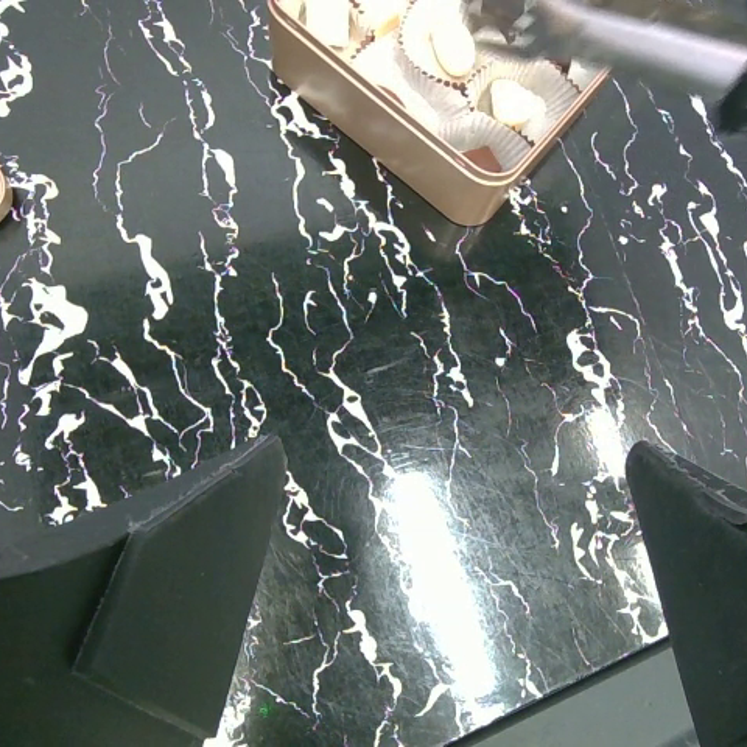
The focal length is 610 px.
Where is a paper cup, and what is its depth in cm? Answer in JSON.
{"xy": [473, 131], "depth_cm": 39.7}
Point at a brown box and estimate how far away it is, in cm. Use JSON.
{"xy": [467, 193], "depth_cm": 37.1}
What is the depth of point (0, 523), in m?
0.300
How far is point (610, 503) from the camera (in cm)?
38.8
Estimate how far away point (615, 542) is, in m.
0.383
